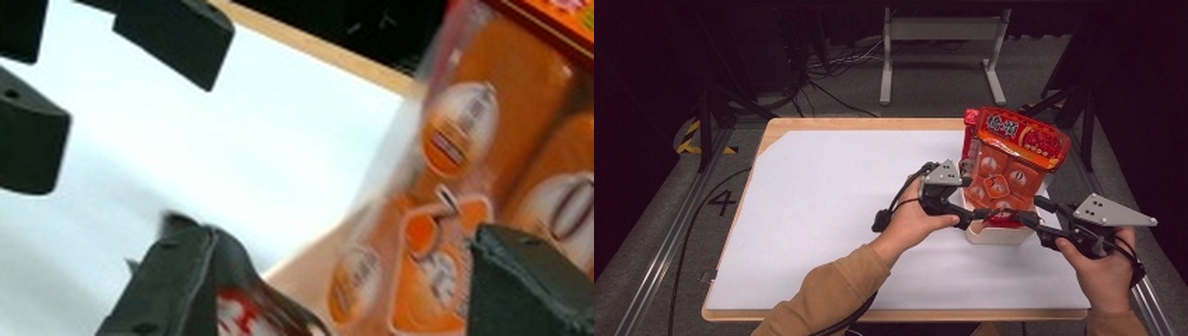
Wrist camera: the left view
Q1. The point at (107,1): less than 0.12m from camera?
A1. nope

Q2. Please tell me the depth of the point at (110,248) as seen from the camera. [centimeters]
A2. About 34.5cm.

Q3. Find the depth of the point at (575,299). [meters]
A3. I'd estimate 0.076m.

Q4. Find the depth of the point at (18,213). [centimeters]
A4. Approximately 36.0cm.

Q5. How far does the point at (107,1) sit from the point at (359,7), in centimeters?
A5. Around 172.8cm.

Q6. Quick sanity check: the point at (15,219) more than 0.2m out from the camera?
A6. yep

